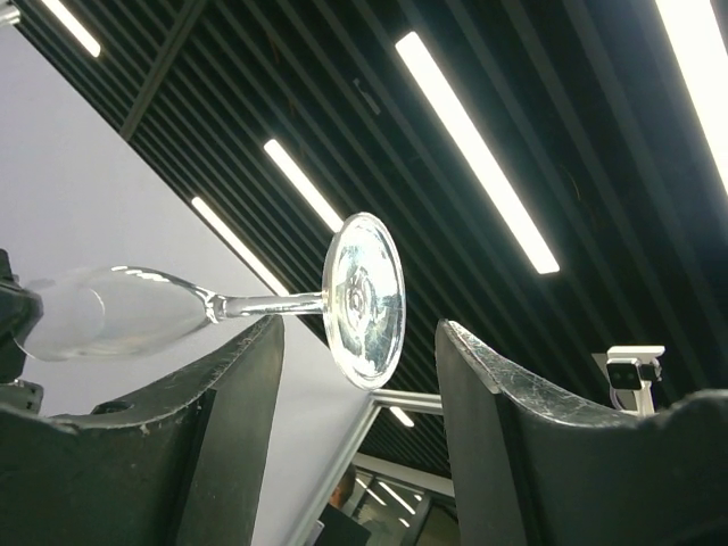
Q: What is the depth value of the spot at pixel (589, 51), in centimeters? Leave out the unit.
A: 128.7
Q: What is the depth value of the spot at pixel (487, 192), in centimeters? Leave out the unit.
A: 175.3
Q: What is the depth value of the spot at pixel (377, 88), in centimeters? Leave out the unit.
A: 173.2
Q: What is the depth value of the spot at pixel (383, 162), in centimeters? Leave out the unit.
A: 202.1
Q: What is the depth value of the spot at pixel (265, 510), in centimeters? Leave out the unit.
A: 87.7
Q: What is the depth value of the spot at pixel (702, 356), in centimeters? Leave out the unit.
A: 189.5
